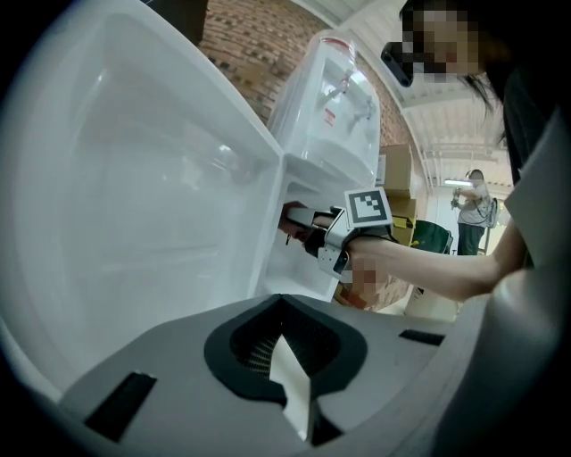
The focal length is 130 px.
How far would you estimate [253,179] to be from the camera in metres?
0.19

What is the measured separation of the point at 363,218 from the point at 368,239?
4.2 centimetres

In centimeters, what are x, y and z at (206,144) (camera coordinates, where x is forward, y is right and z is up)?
(12.2, -8.9, 9.3)

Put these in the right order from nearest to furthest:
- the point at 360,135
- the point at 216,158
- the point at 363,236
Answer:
the point at 216,158
the point at 363,236
the point at 360,135

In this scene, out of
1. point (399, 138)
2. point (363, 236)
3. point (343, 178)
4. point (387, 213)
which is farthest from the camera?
point (399, 138)

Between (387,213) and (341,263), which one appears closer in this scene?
(387,213)

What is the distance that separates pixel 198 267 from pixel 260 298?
0.371ft

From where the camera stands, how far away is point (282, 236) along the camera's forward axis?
458 millimetres

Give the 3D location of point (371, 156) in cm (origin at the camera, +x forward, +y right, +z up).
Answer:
(32.8, 24.7, 20.8)

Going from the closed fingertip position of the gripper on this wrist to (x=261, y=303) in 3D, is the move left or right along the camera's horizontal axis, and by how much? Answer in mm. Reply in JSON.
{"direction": "left", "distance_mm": 26}

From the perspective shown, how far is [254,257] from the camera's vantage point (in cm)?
20.9

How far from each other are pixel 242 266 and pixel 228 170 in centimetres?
14.4

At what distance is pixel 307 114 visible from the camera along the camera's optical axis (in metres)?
0.20

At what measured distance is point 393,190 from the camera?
18.82 inches

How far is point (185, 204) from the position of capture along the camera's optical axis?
126mm

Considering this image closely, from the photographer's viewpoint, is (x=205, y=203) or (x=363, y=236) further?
(x=363, y=236)

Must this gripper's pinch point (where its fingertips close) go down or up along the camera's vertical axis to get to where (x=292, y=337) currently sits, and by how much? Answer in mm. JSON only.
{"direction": "down", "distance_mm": 31}

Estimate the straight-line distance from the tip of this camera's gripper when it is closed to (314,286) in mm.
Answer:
360

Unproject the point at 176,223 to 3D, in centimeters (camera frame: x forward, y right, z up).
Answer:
(12.3, -12.0, 0.5)

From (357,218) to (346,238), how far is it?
1.34 inches

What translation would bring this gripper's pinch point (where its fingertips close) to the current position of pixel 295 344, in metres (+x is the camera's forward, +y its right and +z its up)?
(-0.027, -0.001, -0.035)

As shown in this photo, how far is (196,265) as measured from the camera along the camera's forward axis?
153mm

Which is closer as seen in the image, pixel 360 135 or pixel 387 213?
pixel 387 213

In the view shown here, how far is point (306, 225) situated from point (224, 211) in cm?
13.5

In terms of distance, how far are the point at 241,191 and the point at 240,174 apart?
0.94 inches

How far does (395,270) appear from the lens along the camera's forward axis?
169 mm

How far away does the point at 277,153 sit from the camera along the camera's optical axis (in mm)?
180
